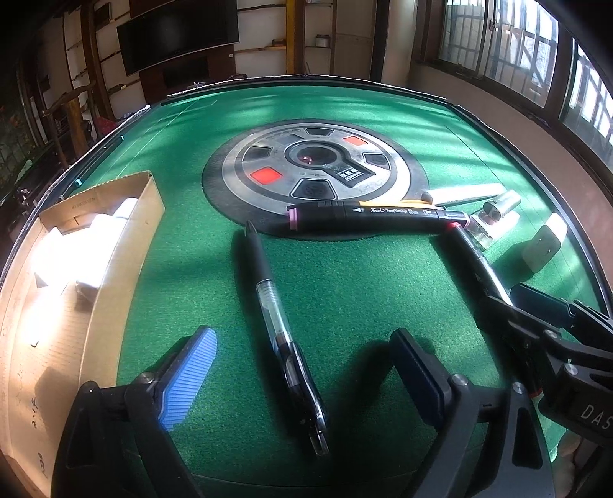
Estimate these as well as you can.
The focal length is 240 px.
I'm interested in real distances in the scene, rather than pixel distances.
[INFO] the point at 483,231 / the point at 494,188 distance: 0.102m
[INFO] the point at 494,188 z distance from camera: 0.193m
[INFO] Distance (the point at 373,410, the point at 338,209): 0.123m
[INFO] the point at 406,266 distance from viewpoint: 0.145m
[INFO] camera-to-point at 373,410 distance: 0.096m
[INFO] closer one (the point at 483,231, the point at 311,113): the point at 483,231
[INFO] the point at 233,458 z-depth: 0.080m
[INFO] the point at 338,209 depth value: 0.153m
